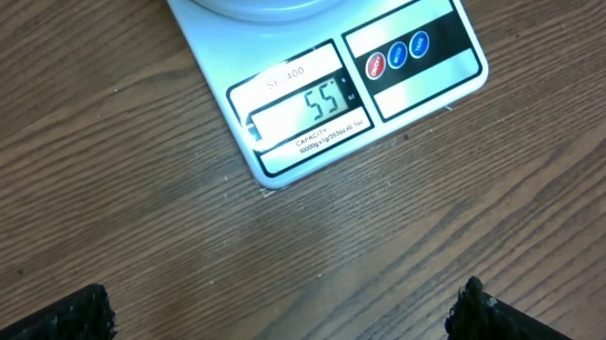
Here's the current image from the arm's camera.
Is the spot at pixel (405,53) or the spot at pixel (107,323) the nearer one?

the spot at pixel (107,323)

What's the camera's distance to the spot at pixel (604,8)? Round it. Say it as you would aloud.

twenty-four centimetres

Judge whether the spot at pixel (464,31) lies more than 9 centimetres away from the camera. Yes or no?

yes

